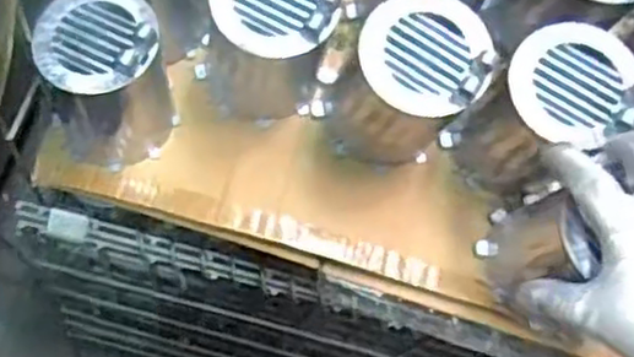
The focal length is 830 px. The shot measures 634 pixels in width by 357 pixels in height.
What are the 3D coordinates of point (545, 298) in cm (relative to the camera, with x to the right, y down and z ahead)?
(13.8, 7.6, 54.8)

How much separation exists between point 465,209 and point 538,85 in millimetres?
119

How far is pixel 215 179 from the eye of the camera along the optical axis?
0.632 m

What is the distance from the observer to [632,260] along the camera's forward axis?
0.497m

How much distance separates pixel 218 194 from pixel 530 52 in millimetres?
236

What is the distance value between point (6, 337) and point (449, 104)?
2.368 feet

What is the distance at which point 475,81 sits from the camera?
56.4 cm

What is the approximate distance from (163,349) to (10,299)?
0.235 metres

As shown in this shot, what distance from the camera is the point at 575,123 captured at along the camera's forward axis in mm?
580

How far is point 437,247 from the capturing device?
2.137 feet

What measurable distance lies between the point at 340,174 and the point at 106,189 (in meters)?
0.182

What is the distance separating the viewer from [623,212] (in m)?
0.508

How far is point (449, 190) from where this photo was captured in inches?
25.91

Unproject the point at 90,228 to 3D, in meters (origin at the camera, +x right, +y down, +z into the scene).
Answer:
(-0.186, 0.041, 0.657)

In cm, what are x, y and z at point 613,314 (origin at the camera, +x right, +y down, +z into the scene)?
(16.0, 7.6, 49.4)

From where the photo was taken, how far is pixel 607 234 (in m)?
0.507

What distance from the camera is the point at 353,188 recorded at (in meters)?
0.655

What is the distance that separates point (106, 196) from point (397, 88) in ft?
0.773
